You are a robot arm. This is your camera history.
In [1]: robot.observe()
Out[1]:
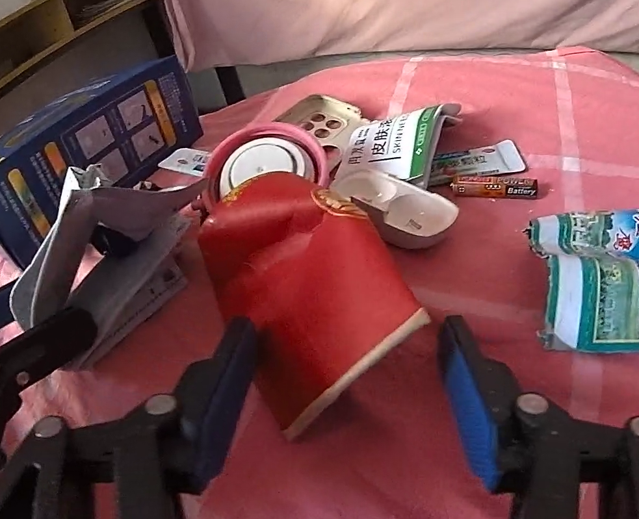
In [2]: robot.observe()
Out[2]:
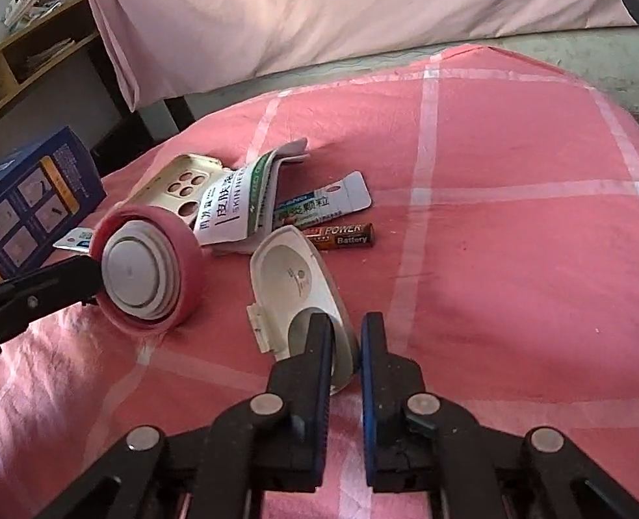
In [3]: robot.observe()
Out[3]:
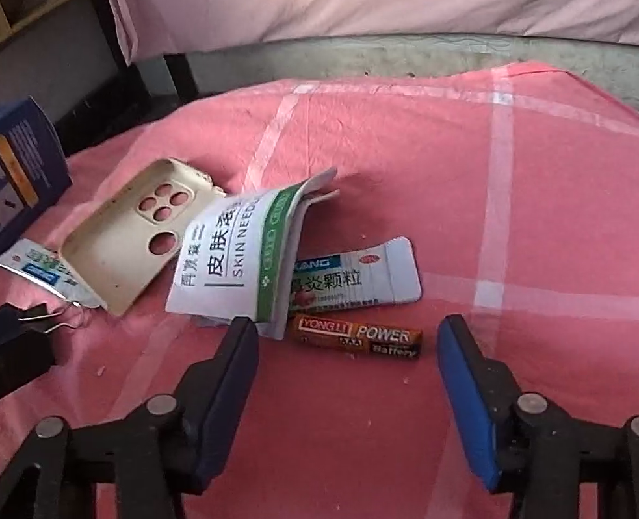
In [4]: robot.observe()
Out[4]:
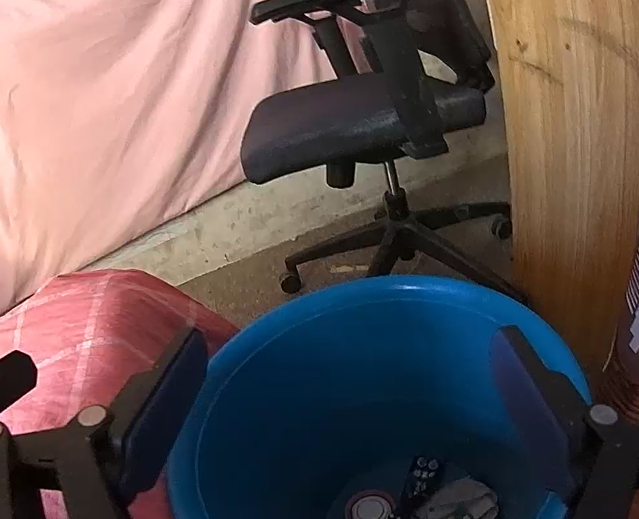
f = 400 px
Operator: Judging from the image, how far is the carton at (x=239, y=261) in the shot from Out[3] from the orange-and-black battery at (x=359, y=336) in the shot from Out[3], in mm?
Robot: Close to 44 millimeters.
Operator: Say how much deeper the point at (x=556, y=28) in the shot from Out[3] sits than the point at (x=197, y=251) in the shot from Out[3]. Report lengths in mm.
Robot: The gap is 561 millimeters.
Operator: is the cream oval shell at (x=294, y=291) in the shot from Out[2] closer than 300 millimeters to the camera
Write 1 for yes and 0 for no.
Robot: 1
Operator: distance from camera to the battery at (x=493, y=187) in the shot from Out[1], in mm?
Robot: I'd say 163 millimeters.
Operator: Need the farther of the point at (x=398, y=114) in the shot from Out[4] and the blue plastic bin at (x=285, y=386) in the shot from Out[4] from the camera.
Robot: The point at (x=398, y=114) in the shot from Out[4], by depth.
